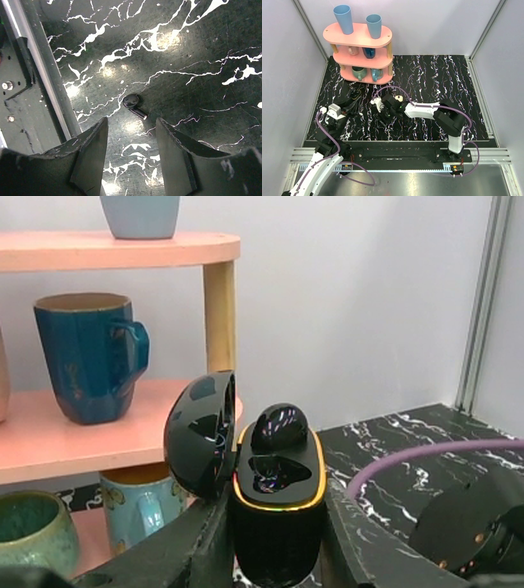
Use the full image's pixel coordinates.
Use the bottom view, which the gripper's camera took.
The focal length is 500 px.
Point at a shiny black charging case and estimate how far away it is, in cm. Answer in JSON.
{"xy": [275, 529], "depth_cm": 11.3}
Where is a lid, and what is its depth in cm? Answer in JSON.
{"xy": [201, 434], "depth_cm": 11.1}
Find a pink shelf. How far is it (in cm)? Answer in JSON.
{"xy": [38, 441], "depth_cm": 43.7}
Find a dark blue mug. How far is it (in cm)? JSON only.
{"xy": [87, 357], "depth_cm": 43.0}
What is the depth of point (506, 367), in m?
0.988
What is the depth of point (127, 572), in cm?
7.6
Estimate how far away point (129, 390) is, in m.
0.470
